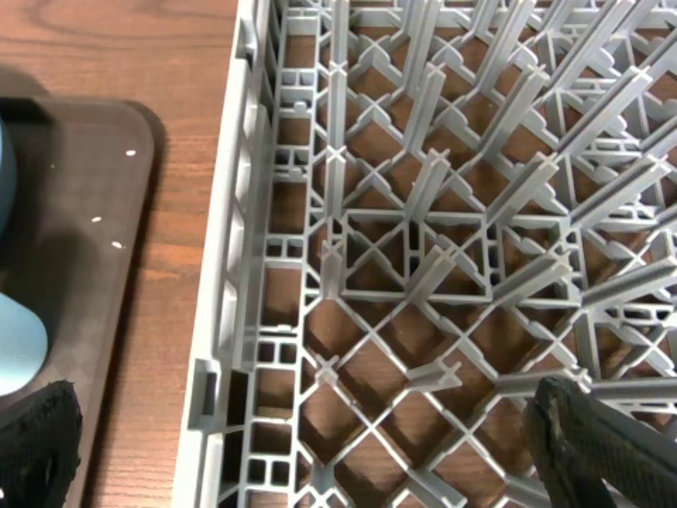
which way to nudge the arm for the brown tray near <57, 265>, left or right left
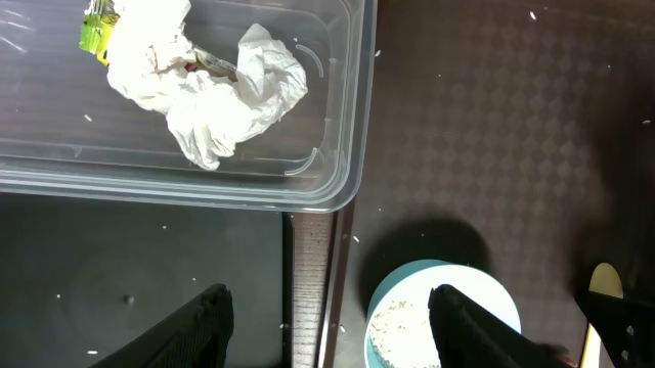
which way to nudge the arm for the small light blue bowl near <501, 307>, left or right right
